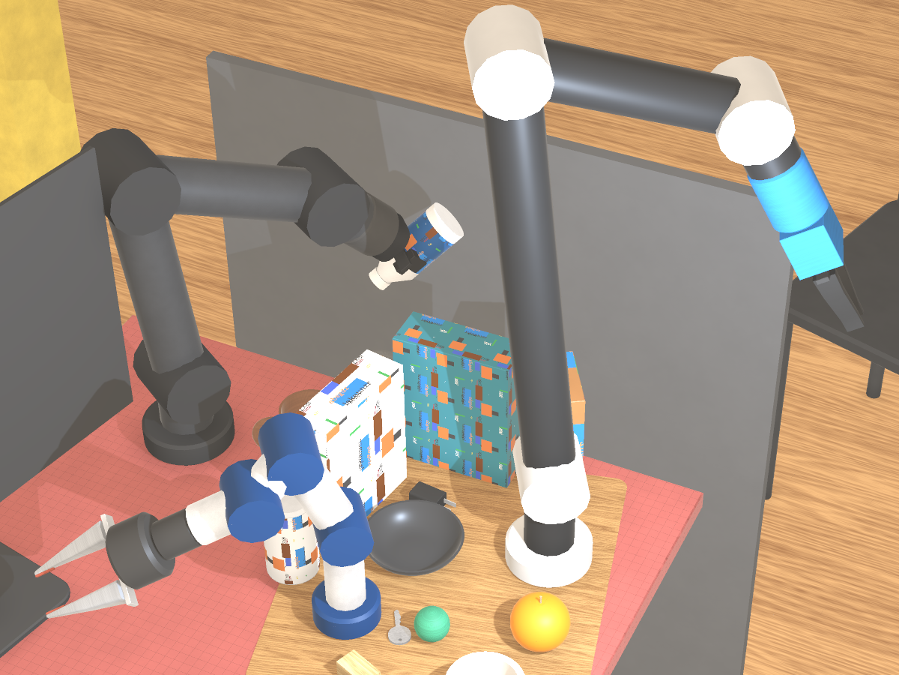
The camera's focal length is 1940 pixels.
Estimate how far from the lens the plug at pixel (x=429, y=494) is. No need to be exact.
8 feet

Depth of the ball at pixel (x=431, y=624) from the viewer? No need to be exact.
7 feet

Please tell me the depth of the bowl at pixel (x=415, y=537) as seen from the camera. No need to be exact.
8 feet

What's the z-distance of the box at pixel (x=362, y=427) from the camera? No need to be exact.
8 feet

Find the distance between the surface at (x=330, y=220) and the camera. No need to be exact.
8 feet

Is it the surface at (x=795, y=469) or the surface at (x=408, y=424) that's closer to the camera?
the surface at (x=408, y=424)

